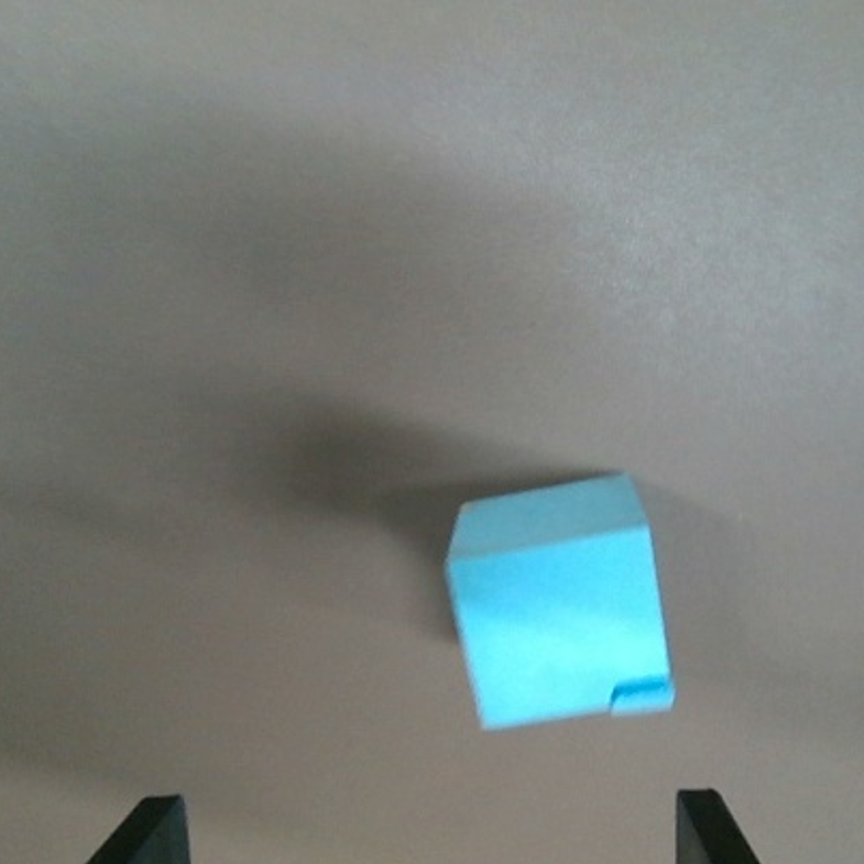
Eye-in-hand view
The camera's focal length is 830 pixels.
I need to line up with the light blue block. How far sideways?
(a) 3.1 centimetres left
(b) 3.1 centimetres right
b
From where this photo was taken, how far away is the light blue block?
(a) 25.4 centimetres
(b) 117.5 centimetres
(c) 252.8 centimetres
(d) 54.6 centimetres
a
